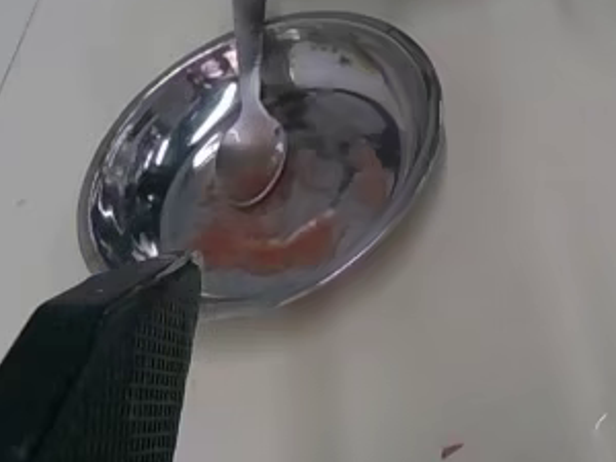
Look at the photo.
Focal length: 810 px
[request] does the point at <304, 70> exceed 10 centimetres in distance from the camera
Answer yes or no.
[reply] yes
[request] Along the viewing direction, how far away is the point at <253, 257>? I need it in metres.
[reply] The point at <253, 257> has a depth from the camera of 0.298 metres.
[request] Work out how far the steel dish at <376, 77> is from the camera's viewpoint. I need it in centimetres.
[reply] From the lens, the steel dish at <376, 77> is about 30.6 centimetres away.
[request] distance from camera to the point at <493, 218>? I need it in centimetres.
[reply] The point at <493, 218> has a depth from the camera of 26.8 centimetres.
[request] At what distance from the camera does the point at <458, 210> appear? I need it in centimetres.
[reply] From the lens, the point at <458, 210> is about 27.6 centimetres away.
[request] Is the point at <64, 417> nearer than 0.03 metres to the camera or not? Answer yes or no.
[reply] no
